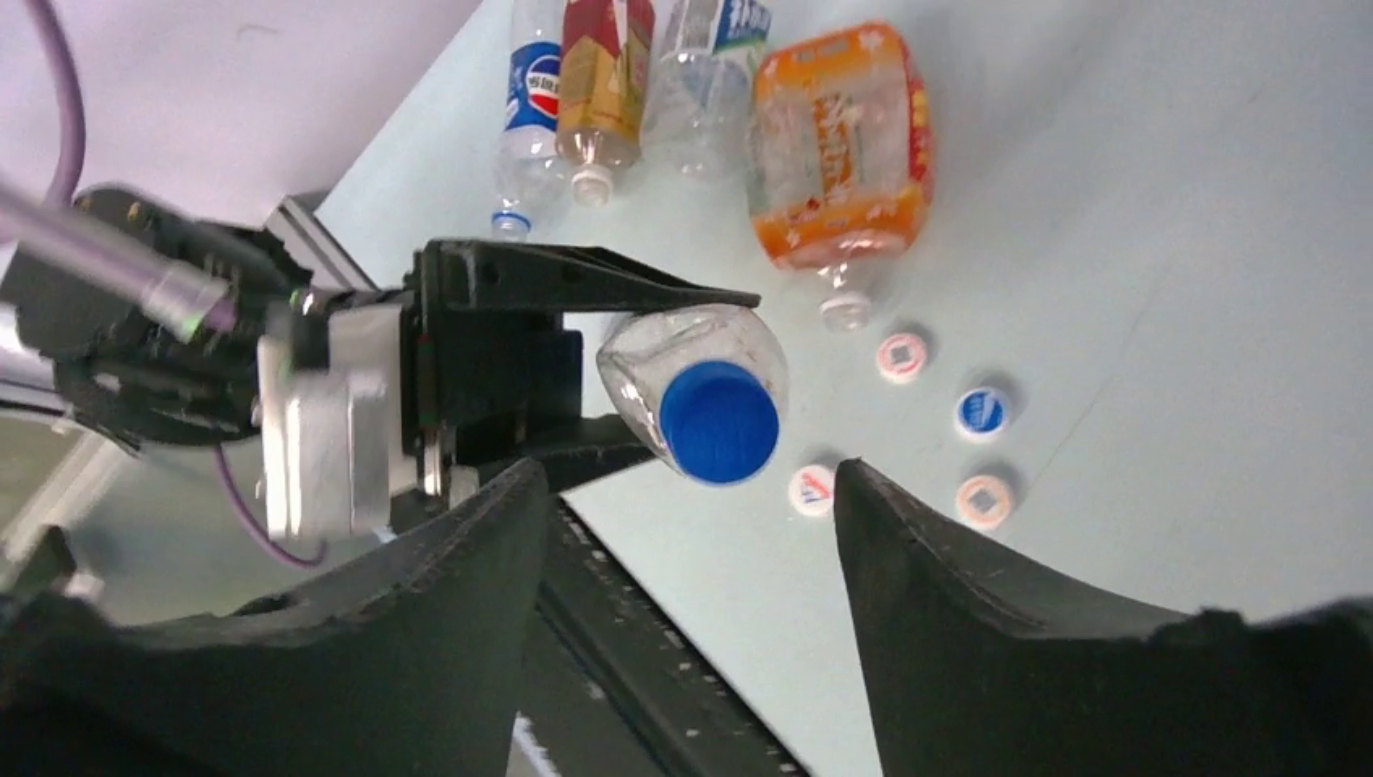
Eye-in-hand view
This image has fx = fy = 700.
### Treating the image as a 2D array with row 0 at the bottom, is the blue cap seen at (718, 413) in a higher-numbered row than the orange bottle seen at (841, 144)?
no

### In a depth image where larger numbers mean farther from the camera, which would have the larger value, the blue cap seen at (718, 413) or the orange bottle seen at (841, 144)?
the orange bottle

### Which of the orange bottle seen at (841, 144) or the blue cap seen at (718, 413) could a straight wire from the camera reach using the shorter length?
the blue cap

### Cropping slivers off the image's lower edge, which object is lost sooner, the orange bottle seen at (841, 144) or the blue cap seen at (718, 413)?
the blue cap

